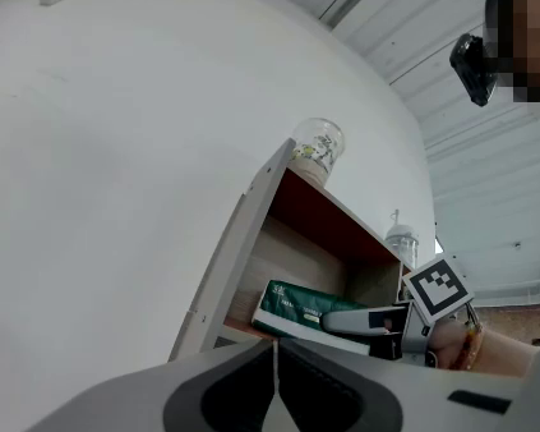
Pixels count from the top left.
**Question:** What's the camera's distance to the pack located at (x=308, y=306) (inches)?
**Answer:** 9.3

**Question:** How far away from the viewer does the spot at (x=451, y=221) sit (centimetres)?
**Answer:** 206.5

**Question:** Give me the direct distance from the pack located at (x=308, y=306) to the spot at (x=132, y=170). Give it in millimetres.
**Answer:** 341

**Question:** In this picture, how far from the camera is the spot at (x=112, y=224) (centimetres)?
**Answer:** 24.3

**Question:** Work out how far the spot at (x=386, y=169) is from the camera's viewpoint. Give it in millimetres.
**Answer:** 706

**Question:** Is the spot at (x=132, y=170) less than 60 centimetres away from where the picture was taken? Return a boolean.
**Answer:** True

